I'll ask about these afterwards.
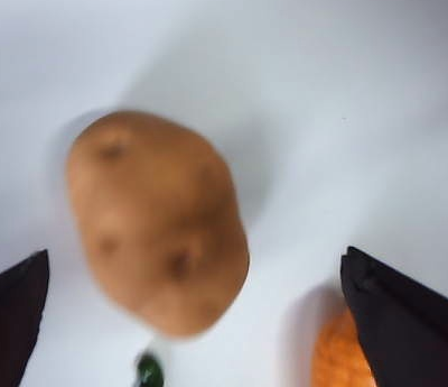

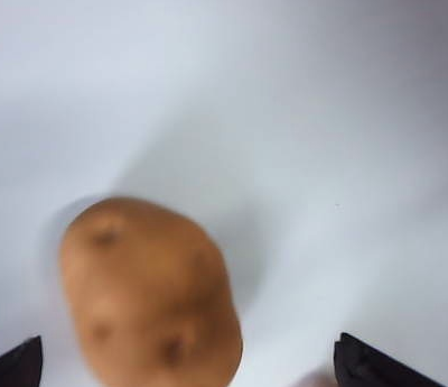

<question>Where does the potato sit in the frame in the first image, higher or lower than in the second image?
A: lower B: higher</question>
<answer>B</answer>
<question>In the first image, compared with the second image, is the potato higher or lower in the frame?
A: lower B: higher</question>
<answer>B</answer>
